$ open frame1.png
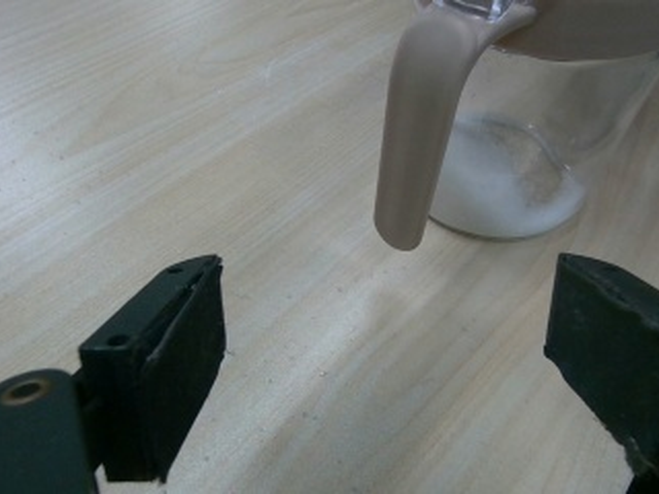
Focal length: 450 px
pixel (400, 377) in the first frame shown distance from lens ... 140 mm
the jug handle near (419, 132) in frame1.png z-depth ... 107 mm
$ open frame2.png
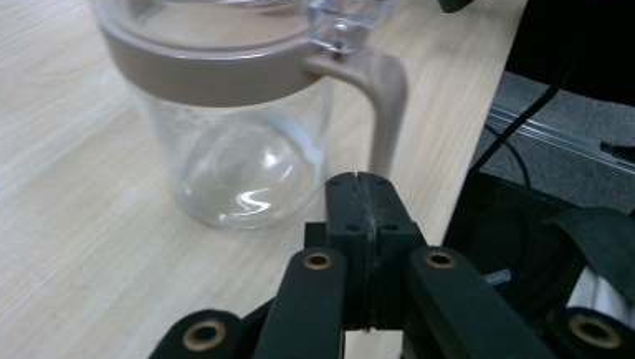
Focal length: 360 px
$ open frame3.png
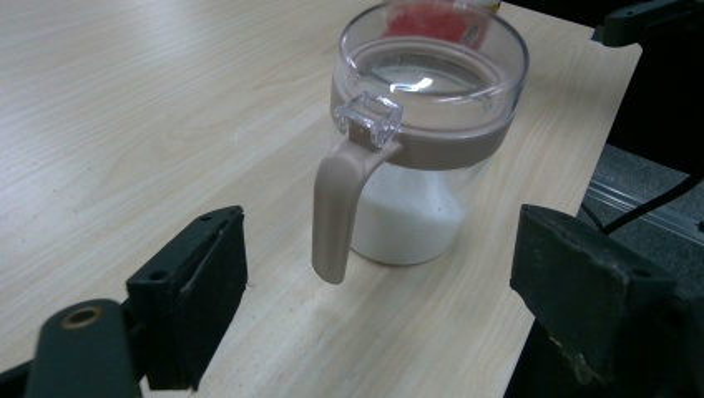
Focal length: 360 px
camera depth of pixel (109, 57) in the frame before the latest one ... 234 mm
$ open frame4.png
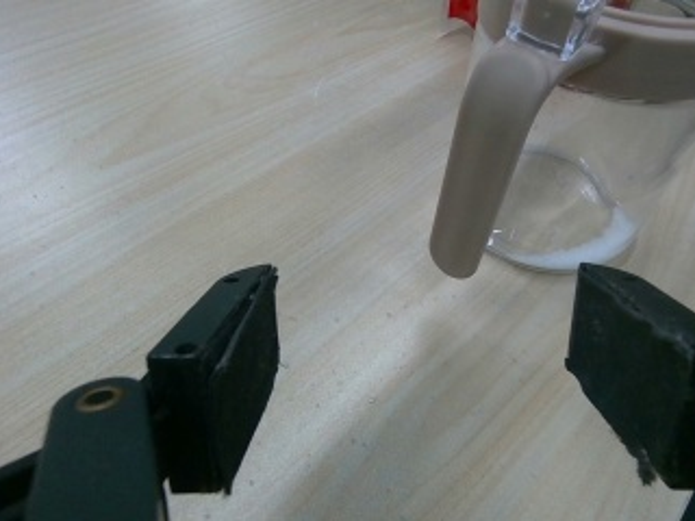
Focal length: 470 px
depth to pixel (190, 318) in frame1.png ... 82 mm
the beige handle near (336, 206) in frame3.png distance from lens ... 131 mm
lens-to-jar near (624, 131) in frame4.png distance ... 124 mm
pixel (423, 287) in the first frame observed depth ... 159 mm
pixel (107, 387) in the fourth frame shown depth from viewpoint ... 70 mm
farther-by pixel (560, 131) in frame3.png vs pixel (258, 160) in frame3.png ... 50 mm
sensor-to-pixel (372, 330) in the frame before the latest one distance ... 178 mm
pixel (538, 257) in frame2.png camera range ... 287 mm
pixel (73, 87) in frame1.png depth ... 236 mm
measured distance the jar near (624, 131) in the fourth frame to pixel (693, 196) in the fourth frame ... 111 mm
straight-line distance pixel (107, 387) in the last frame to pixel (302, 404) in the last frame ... 83 mm
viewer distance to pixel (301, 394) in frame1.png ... 139 mm
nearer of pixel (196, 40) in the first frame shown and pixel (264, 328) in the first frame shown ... pixel (264, 328) in the first frame shown
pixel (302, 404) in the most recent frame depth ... 146 mm
